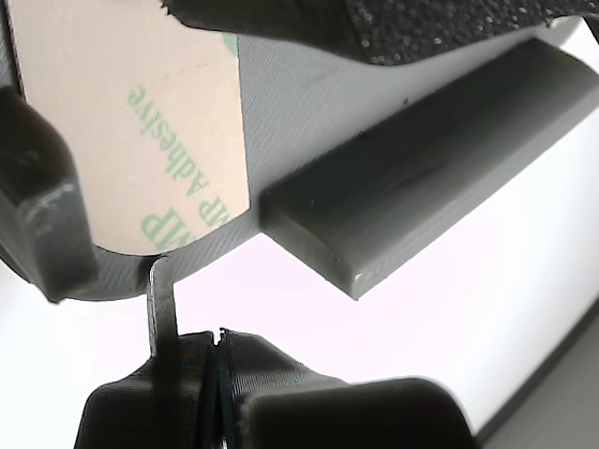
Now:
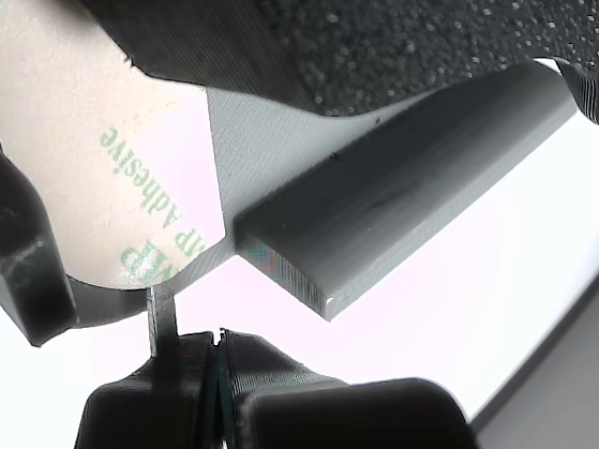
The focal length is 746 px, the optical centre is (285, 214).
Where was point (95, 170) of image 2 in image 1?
[122, 130]
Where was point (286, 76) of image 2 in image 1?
[333, 16]
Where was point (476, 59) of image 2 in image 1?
[523, 10]
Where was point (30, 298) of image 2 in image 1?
[51, 246]
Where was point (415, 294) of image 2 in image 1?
[430, 295]
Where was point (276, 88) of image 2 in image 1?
[321, 31]
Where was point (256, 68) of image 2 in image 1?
[302, 7]
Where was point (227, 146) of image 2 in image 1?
[256, 115]
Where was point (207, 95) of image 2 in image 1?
[239, 61]
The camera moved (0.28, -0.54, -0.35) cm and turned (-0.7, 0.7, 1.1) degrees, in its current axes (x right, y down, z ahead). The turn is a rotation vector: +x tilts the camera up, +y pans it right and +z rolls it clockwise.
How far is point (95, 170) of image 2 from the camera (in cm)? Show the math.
In image 1: (122, 130)
Lens distortion: too large to triangulate
Estimated depth ~ 9.1 cm
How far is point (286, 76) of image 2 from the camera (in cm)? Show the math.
In image 1: (333, 16)
Lens distortion: too large to triangulate
Estimated depth ~ 6.3 cm
